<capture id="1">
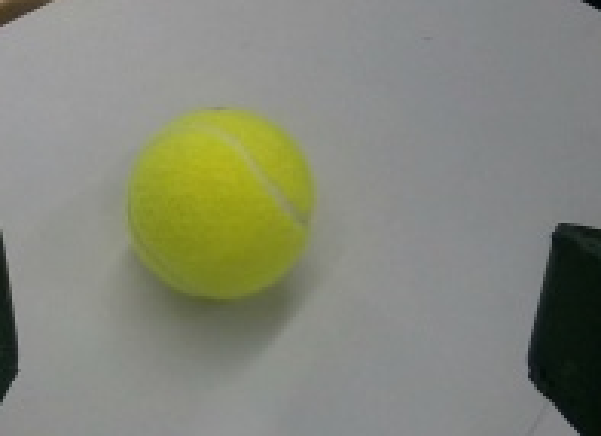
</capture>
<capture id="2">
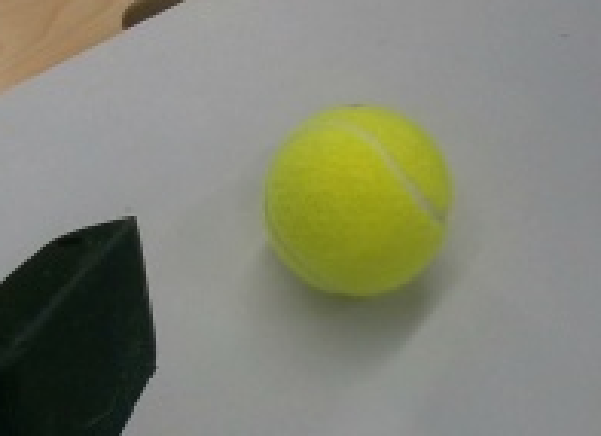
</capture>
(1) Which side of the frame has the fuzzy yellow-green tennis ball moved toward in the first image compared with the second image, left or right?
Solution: left
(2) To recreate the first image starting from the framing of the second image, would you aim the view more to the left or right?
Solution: right
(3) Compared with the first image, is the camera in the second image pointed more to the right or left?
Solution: left
